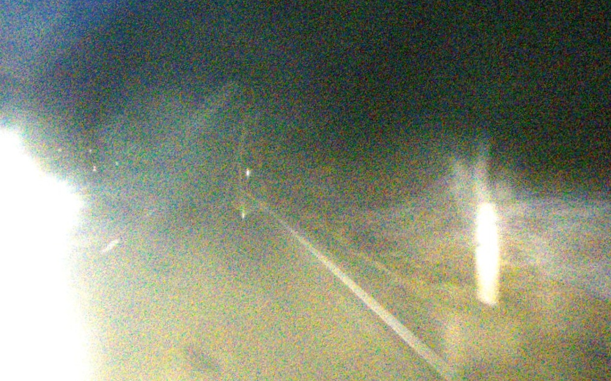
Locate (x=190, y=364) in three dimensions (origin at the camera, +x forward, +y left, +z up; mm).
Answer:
(7333, 852, -1235)

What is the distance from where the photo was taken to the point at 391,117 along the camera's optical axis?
41501mm

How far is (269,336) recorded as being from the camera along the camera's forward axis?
8781mm

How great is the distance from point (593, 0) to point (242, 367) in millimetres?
12291

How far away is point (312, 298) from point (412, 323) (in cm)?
179

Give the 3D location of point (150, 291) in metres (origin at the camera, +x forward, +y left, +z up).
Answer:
(11.66, 1.84, -1.14)

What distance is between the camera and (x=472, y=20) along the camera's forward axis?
29702 millimetres

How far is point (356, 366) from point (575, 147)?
1176cm

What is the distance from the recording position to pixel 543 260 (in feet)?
42.6

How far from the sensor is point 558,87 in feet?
65.5

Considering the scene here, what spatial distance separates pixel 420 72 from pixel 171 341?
27.4 metres

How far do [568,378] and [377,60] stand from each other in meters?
34.5

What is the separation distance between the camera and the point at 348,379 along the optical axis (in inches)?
283

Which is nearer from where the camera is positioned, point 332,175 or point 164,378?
point 164,378

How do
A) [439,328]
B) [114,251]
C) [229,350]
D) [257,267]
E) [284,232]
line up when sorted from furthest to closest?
1. [284,232]
2. [114,251]
3. [257,267]
4. [439,328]
5. [229,350]

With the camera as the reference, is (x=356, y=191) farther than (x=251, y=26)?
No

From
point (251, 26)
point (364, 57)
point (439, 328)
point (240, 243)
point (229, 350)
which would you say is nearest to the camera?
point (229, 350)

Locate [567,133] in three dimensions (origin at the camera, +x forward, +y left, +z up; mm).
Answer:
(18527, -4774, 999)

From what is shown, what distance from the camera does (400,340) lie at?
8.72 metres

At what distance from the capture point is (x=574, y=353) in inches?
315

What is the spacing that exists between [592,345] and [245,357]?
10.2ft

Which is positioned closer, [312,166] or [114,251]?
[114,251]

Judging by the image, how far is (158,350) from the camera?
26.3 feet
